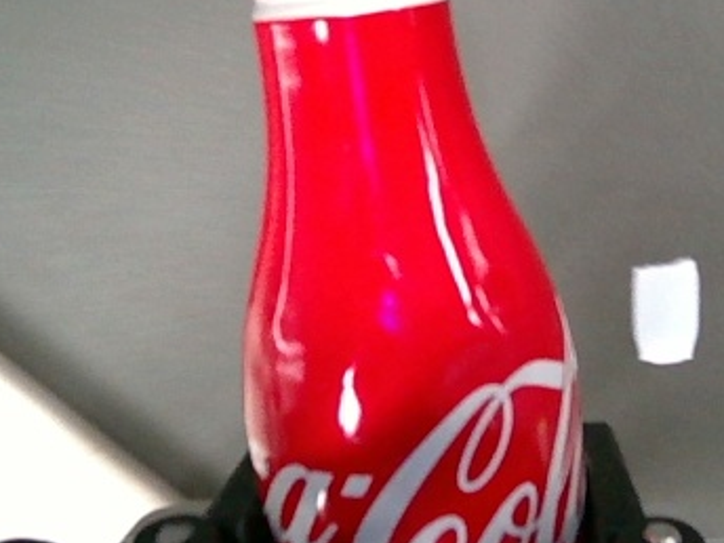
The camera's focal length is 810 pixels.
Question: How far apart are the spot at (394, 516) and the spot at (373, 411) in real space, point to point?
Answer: 0.6 inches.

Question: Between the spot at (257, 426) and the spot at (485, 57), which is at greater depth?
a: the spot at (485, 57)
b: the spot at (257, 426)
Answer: a

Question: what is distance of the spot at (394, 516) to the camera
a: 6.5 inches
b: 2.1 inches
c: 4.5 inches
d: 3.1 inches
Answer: c

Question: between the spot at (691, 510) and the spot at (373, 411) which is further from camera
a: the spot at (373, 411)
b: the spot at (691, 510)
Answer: b

